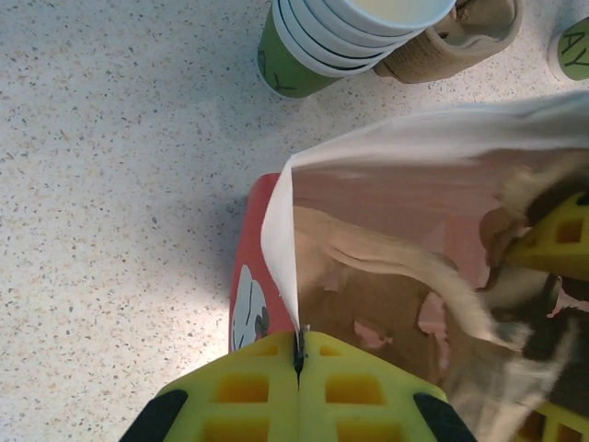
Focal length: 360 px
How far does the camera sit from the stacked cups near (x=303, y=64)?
Relative to the camera, the stacked cups near (x=303, y=64) sits at a depth of 9.6 inches.

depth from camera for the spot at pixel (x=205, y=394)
The distance between the lens and the spot at pixel (x=205, y=394) is 2.5 inches.

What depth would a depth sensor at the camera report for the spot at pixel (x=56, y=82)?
The camera sees the spot at pixel (x=56, y=82) at a depth of 10.9 inches.

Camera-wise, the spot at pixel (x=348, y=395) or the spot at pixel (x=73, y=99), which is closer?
Comparing the spot at pixel (x=348, y=395) and the spot at pixel (x=73, y=99), the smaller distance from the camera belongs to the spot at pixel (x=348, y=395).

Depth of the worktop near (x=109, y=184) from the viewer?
From the viewpoint of this photo, the worktop near (x=109, y=184) is 11.5 inches away.

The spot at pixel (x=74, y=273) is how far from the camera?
From where the picture was taken, the spot at pixel (x=74, y=273) is about 11.2 inches away.

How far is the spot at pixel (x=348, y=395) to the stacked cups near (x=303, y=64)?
Between the spot at pixel (x=348, y=395) and the stacked cups near (x=303, y=64), the distance is 8.8 inches.

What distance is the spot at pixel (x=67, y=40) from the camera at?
The estimated depth of the spot at pixel (x=67, y=40) from the camera is 11.0 inches.

